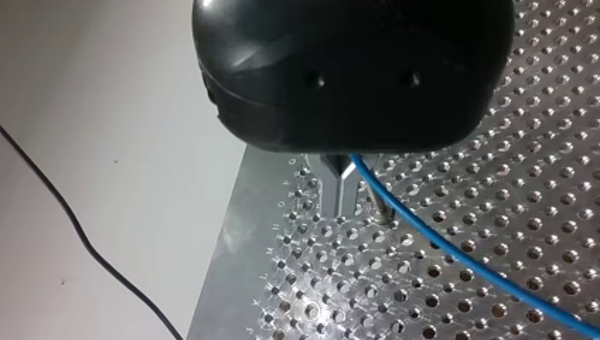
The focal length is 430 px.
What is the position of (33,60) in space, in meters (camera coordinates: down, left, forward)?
(-0.517, 1.173, 1.871)

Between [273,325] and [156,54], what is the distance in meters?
1.539

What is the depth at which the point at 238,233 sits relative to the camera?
353 millimetres

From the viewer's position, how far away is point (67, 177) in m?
1.450

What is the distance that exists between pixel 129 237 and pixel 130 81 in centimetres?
65.2

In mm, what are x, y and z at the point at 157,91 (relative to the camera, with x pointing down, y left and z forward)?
(-313, 519, 1535)

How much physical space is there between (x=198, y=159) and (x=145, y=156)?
20.6 cm

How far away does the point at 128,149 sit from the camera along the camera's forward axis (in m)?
1.441

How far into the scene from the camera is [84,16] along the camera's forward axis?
1.906 m

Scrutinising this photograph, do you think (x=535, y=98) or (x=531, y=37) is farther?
(x=531, y=37)

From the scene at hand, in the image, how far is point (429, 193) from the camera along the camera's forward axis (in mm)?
318

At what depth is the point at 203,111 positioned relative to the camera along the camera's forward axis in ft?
4.678

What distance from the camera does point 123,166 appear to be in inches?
55.44

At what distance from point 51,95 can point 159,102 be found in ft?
1.770

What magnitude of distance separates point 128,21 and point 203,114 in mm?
690

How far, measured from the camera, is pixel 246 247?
0.345m

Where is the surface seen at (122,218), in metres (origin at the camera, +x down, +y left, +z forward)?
(0.118, 0.544, 1.297)

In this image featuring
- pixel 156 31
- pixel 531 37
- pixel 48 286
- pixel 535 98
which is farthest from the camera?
pixel 156 31

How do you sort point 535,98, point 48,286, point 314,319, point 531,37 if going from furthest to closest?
point 48,286 → point 531,37 → point 535,98 → point 314,319

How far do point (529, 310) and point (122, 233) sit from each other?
1.210 metres

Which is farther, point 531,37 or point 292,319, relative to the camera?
point 531,37

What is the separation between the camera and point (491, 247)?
28.8cm

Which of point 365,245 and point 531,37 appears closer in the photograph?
point 365,245
